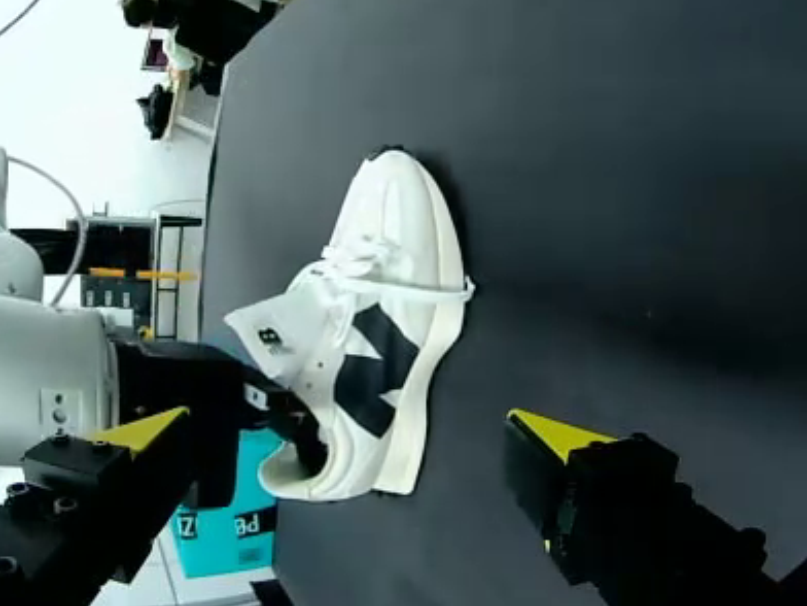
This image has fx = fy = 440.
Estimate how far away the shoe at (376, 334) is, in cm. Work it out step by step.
True size ≈ 12.9 cm
Edges: (265, 301), (442, 354)
Size in pixels = sqrt((442 - 265)^2 + (354 - 301)^2) = 185 px
Depth = focal length * true size / size in pixels = 440 * 12.9 / 185 = 30.7 cm
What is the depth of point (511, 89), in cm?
27.2
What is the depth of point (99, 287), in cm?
261.3
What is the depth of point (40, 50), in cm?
238.5
